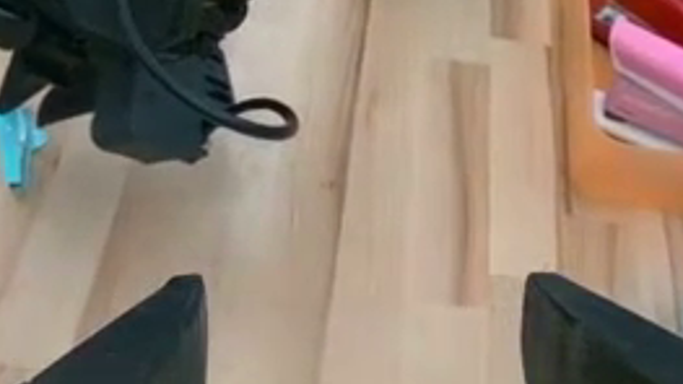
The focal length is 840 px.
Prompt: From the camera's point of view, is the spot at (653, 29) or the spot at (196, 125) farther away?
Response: I think the spot at (653, 29).

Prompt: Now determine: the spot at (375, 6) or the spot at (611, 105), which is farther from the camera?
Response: The spot at (375, 6) is the more distant one.

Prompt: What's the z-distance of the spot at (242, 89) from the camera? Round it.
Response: Approximately 59 cm.

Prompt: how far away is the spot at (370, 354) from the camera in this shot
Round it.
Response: Around 48 cm.

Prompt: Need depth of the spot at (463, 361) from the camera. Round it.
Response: I'd estimate 48 cm.

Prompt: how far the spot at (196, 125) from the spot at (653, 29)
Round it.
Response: Best guess: 35 cm.

